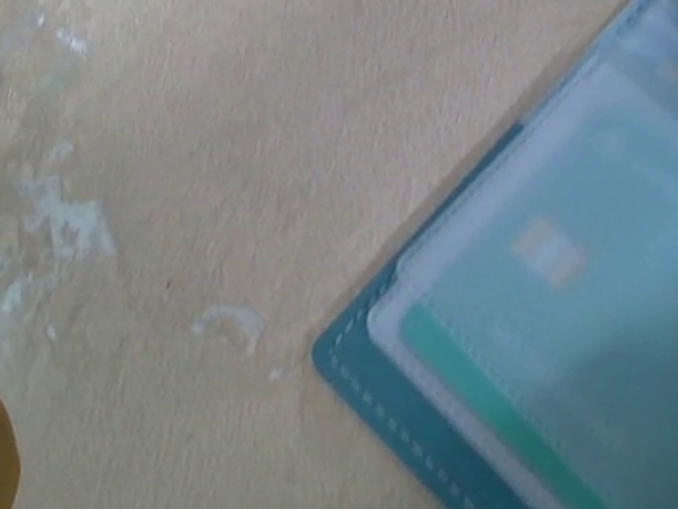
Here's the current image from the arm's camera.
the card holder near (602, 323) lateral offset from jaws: right: 4 centimeters
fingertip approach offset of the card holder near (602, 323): 3 centimeters
